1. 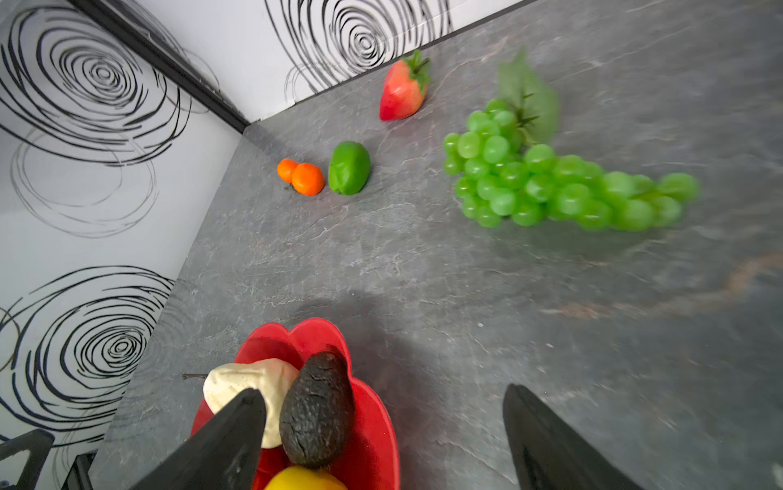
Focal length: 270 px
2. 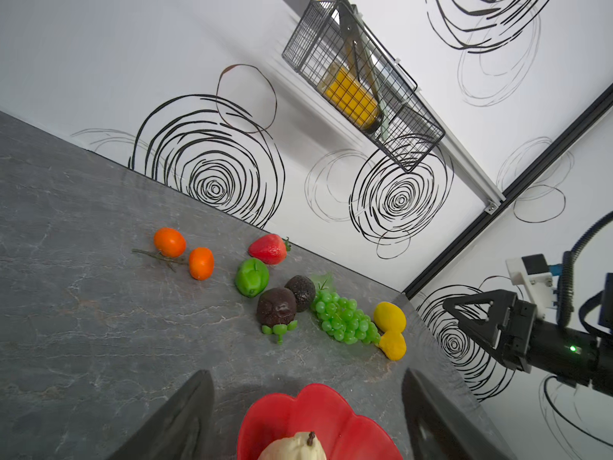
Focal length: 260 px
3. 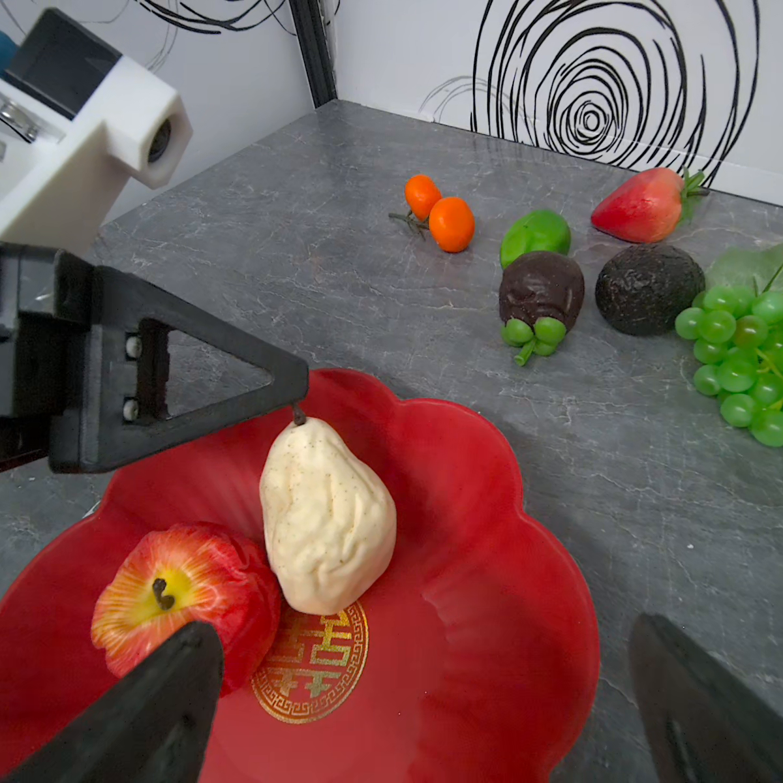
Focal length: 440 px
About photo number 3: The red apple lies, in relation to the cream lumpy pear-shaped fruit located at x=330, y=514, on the left side of it in the image.
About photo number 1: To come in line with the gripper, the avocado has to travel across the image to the right.
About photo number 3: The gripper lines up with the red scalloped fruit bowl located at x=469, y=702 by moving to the right.
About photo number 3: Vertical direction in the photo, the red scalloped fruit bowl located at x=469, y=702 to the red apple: up.
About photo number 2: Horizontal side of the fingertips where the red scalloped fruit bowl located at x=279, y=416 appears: left
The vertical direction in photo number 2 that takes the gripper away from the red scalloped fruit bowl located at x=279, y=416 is up.
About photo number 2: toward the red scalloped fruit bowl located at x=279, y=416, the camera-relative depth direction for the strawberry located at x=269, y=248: closer
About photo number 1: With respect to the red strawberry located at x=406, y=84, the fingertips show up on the left side of the frame.
